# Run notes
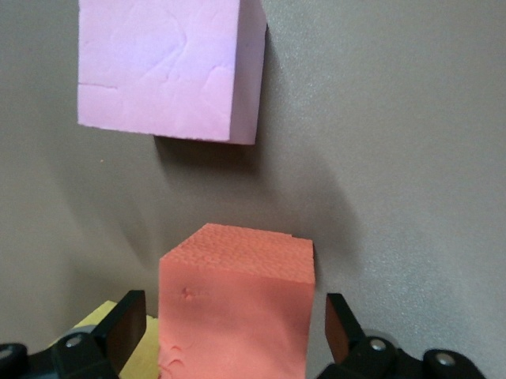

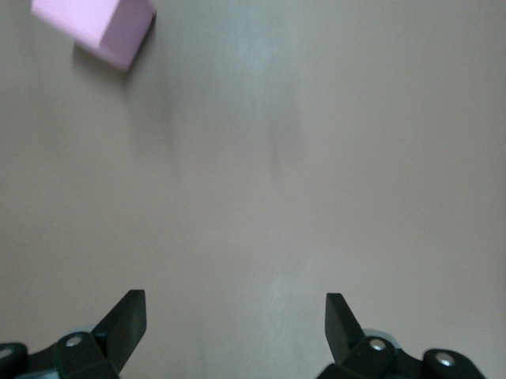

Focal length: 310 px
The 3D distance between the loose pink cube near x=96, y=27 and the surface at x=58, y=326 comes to two hundred ninety-one millimetres.
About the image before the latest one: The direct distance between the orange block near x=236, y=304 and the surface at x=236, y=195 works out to sixty-nine millimetres.
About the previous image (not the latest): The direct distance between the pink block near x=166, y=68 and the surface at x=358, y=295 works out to one hundred forty-five millimetres.
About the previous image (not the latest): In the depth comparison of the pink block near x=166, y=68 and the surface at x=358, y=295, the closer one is the pink block near x=166, y=68.
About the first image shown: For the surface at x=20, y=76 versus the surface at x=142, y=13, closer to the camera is the surface at x=142, y=13.
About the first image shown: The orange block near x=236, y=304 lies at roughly one hundred fourteen millimetres from the camera.
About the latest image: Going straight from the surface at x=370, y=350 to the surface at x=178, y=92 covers two hundred seventy-six millimetres.
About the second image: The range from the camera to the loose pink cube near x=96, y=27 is two hundred thirty-nine millimetres.
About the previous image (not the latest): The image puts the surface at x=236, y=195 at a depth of one hundred seventy millimetres.
